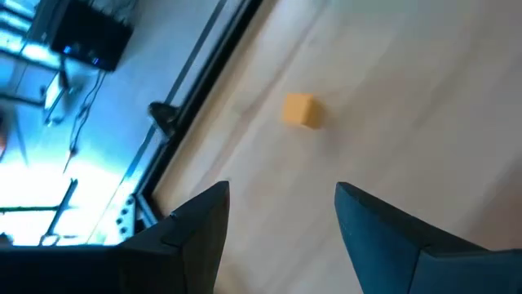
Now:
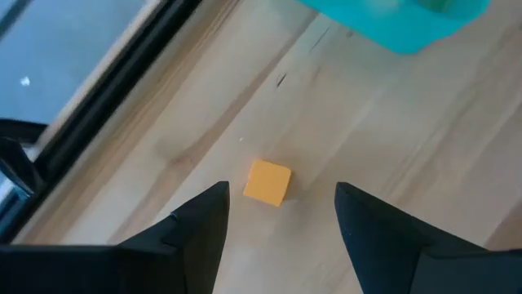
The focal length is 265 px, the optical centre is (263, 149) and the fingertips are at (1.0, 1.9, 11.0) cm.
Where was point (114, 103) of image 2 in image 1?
[207, 88]
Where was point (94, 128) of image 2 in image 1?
[197, 105]
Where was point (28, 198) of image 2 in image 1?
[167, 143]
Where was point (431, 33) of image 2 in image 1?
out of view
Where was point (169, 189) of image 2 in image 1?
[241, 130]
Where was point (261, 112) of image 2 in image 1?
[299, 67]
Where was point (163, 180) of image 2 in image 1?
[238, 125]
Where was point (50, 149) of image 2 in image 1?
[177, 116]
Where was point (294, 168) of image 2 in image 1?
[325, 102]
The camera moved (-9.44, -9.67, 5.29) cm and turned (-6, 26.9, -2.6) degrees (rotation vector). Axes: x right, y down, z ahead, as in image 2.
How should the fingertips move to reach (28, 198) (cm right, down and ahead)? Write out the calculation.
Match in image 1: (167, 143)
Lens distortion: small
Corrected for the turn = (167, 143) rotated by (6, -26.9, 2.6) degrees = (-20, 97)
Disparity in y = 97 - 198 = -101 px
Pixels from centre = 97 - 149 = -52 px
Depth = (focal length · move down - pixels from centre · move ahead) / disparity = (265 · (-9.67) - (-52) · 5.29) / (-101) = (-2562.55 - (-275.08)) / (-101) = -2287.47 / (-101) = 22.6 cm
Right of the camera ≈ -20.3 cm
Down from the camera ≈ 4.2 cm
Offset = (right, down, depth) - fingertips = (-20.3, 4.2, 22.6) - (1.0, 1.9, 11.0) = (-21.3, 2.3, 11.6) cm
Between the fingers? no
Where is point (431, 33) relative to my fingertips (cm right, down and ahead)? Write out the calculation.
Match in image 1: out of view, so can't triangulate
Depth by eye ≈ 17.9 cm
Right of the camera ≈ 11.5 cm
Down from the camera ≈ -8.0 cm
Offset = (right, down, depth) - fingertips = (11.5, -8.0, 17.9) - (1.0, 1.9, 11.0) = (10.5, -9.9, 6.9) cm
Between the fingers? no
